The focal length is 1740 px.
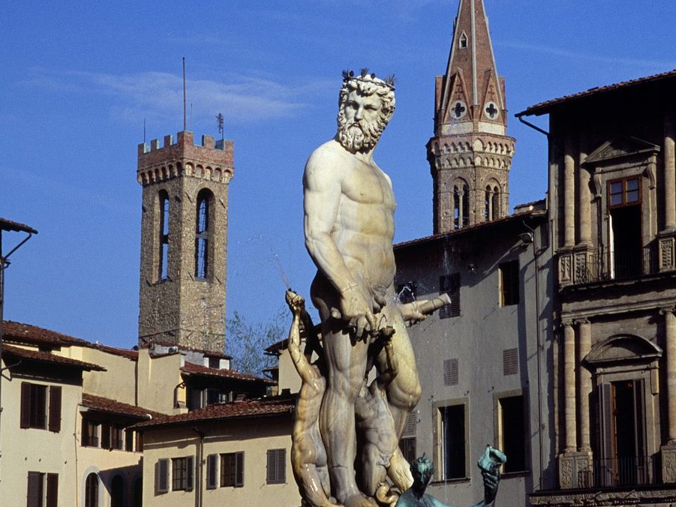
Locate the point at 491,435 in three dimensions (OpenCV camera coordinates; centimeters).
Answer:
(473, 559, 5342)

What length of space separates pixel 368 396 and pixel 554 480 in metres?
38.1

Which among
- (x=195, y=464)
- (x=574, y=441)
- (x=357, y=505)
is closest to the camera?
(x=357, y=505)

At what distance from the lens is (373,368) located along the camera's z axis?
14.5 m

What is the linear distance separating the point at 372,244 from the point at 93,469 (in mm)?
52718

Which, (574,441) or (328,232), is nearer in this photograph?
(328,232)

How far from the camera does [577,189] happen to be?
53318 millimetres

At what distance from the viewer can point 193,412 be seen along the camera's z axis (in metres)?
65.4

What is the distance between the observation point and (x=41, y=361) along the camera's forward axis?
62.5 m

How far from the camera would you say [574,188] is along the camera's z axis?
175 ft

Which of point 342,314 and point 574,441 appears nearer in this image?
point 342,314

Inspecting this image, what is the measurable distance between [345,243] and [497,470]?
4059 mm

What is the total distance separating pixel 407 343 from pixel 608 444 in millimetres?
36980

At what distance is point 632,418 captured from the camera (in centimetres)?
5014

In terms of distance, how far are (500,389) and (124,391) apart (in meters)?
23.7

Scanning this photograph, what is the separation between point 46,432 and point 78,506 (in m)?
3.30

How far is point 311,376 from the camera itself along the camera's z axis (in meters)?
14.1

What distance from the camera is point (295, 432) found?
555 inches

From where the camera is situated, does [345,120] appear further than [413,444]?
No

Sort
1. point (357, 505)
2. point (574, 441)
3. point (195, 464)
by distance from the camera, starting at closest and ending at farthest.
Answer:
1. point (357, 505)
2. point (574, 441)
3. point (195, 464)

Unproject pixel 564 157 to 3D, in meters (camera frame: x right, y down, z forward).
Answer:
(7.03, -2.97, 53.91)

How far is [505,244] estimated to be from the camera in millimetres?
54736

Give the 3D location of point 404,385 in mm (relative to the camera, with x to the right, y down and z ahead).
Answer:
(539, 1081, 14185)
